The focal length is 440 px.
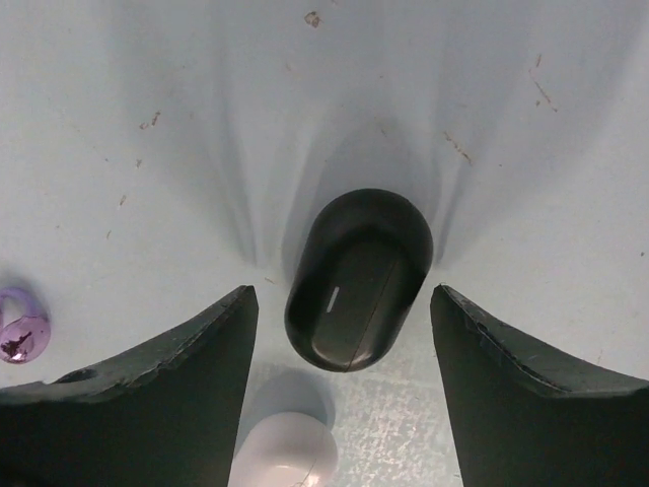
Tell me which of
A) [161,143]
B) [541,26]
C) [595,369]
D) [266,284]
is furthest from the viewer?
[266,284]

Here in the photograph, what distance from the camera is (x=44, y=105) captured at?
0.139 m

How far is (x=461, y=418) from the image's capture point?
11.2cm

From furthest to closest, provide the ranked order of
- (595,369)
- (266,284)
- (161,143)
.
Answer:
(266,284), (161,143), (595,369)

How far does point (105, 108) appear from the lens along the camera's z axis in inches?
5.43

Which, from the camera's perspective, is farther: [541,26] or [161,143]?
[161,143]

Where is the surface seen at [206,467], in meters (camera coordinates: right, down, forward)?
(-0.026, 0.050, 0.098)

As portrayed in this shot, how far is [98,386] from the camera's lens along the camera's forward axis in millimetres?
67

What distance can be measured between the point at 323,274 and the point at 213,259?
49 mm

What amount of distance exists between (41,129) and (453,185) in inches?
5.25

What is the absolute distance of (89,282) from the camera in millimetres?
166

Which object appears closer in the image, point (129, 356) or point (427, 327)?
point (129, 356)

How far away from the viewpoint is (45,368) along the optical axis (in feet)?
0.612

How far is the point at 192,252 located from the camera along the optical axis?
158 millimetres

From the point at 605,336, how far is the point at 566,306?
0.023m

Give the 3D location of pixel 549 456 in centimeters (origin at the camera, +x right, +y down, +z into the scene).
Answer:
(3.4, 3.2, 6.4)

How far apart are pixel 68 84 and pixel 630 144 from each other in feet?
0.572

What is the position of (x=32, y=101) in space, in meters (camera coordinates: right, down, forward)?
(-0.090, -0.044, 0.139)

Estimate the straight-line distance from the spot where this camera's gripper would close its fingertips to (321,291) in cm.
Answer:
1.9

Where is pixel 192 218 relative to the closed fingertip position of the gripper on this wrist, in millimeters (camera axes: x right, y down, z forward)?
(-52, -26, 3)

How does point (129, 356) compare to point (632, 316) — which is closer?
point (129, 356)

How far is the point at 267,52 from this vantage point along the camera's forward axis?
12.8cm

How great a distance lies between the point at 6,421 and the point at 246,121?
10.7 cm

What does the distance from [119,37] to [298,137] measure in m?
0.059

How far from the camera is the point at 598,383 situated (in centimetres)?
6.7

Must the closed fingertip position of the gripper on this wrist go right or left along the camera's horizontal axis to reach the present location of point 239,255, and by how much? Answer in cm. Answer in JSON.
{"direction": "left", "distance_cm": 3.7}

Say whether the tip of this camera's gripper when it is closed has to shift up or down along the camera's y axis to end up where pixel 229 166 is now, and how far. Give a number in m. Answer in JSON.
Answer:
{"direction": "up", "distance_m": 0.043}
